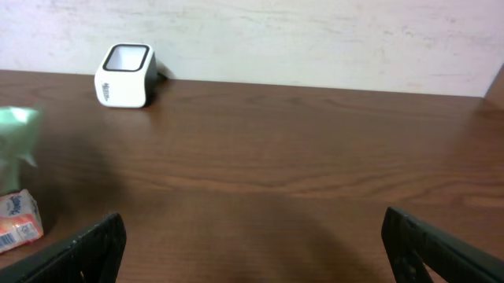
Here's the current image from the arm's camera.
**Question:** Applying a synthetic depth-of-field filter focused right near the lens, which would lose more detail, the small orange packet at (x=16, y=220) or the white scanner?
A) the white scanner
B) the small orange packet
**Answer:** A

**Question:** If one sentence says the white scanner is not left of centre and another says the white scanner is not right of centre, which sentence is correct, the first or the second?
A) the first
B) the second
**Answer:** B

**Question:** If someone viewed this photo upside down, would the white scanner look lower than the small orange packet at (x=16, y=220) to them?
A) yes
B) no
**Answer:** A

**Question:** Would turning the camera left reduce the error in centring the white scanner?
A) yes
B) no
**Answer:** A

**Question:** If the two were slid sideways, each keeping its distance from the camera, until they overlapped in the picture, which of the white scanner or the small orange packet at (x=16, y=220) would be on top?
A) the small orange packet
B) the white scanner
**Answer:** A

